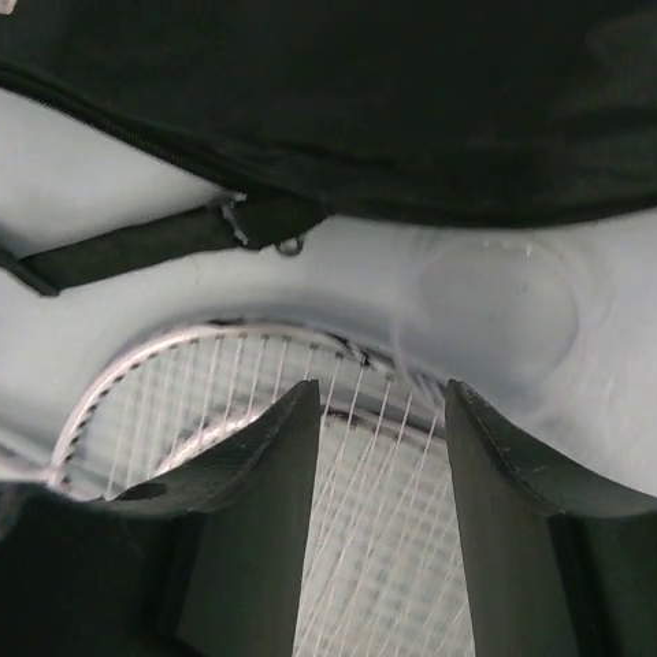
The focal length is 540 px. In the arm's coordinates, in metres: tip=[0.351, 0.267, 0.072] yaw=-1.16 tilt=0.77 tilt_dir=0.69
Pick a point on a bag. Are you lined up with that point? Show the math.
Bag: at (420, 96)
Going straight down, the gripper lands at: (418, 356)
Gap right in the picture ≈ 0.004 m
Gap up in the picture ≈ 0.087 m
Picture right, in the arm's axes = (cos(yaw), sin(yaw)) = (cos(-1.16), sin(-1.16)) = (0.399, -0.917)
Picture up, in the arm's axes = (-sin(yaw), cos(yaw)) = (0.917, 0.399)
Move = gap right × picture right + gap up × picture up = 0.004 × (0.399, -0.917) + 0.087 × (0.917, 0.399) = (0.081, 0.031) m
Goal = tip + move = (0.351, 0.267) + (0.081, 0.031) = (0.432, 0.298) m
Distance to move = √(0.081² + 0.031²) = 0.087 m
Lined up (within 0.02 m)? 0.087 ≥ 0.02, so no
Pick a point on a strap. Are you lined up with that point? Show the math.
Strap: at (121, 252)
Going straight down, the gripper lands at: (418, 356)
Gap right in the picture ≈ -0.117 m
Gap up in the picture ≈ 0.039 m
Picture right, in the arm's axes = (cos(yaw), sin(yaw)) = (cos(-1.16), sin(-1.16)) = (0.399, -0.917)
Picture up, in the arm's axes = (-sin(yaw), cos(yaw)) = (0.917, 0.399)
Move = gap right × picture right + gap up × picture up = -0.117 × (0.399, -0.917) + 0.039 × (0.917, 0.399) = (-0.011, 0.123) m
Goal = tip + move = (0.351, 0.267) + (-0.011, 0.123) = (0.340, 0.390) m
Distance to move = √((-0.011)² + 0.123²) = 0.123 m
Lined up (within 0.02 m)? 0.123 ≥ 0.02, so no
